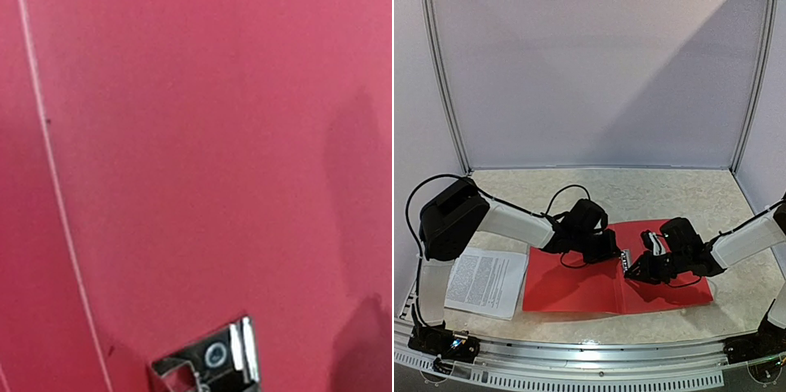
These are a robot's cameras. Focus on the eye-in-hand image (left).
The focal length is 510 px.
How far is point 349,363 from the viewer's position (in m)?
0.15

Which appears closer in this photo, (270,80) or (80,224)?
(80,224)

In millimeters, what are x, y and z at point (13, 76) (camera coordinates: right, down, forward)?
(-30, -20, 78)

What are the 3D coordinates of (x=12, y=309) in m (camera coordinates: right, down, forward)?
(-0.030, 0.019, 0.078)

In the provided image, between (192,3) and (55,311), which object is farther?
(192,3)

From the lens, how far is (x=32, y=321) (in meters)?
0.08

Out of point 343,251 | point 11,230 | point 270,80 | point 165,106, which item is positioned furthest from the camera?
point 343,251

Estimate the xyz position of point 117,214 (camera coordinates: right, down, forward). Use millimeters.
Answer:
(-14, 3, 92)

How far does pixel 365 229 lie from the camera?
0.16 m

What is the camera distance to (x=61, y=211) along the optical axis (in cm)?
8.4

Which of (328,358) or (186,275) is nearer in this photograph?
(186,275)

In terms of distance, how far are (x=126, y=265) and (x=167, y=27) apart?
0.159 ft

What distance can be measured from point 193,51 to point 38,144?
0.04 meters

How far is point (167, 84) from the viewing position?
0.327 ft

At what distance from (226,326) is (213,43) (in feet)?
0.21

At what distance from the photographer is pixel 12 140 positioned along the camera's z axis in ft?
0.26

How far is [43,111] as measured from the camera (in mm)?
82

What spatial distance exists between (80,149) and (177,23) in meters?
0.04

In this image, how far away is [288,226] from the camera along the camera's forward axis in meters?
0.13

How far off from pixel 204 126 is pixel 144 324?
4.3 centimetres

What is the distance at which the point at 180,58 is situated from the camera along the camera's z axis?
0.10 metres

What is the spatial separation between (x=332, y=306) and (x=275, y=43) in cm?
7.6

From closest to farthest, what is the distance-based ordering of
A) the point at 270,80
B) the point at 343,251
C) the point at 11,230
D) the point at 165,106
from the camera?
the point at 11,230
the point at 165,106
the point at 270,80
the point at 343,251
